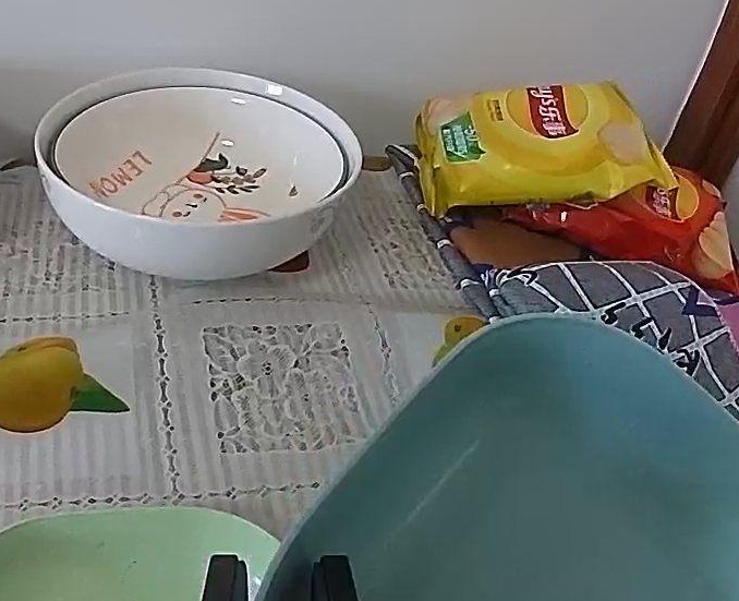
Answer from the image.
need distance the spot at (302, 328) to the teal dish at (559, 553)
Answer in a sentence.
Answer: In the real scene, the spot at (302, 328) and the teal dish at (559, 553) are separated by 24.3 cm, point to point.
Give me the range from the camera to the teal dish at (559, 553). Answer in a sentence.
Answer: The distance from the camera to the teal dish at (559, 553) comes out to 14.7 cm.
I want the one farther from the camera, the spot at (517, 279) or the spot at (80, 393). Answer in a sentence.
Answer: Of the spot at (517, 279) and the spot at (80, 393), the one with the larger depth is the spot at (517, 279).
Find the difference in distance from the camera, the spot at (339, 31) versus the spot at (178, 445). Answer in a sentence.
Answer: The spot at (339, 31) is more remote from the camera than the spot at (178, 445) by 19.4 cm.
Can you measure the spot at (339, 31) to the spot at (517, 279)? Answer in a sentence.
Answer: The straight-line distance between the spot at (339, 31) and the spot at (517, 279) is 24.5 cm.
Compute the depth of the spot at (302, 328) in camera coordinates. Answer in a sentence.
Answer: Looking through the camera, the spot at (302, 328) is about 37.1 cm away.
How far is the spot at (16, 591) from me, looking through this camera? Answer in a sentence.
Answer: From the viewpoint of this photo, the spot at (16, 591) is 21.1 cm away.
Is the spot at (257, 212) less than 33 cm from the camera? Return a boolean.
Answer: false
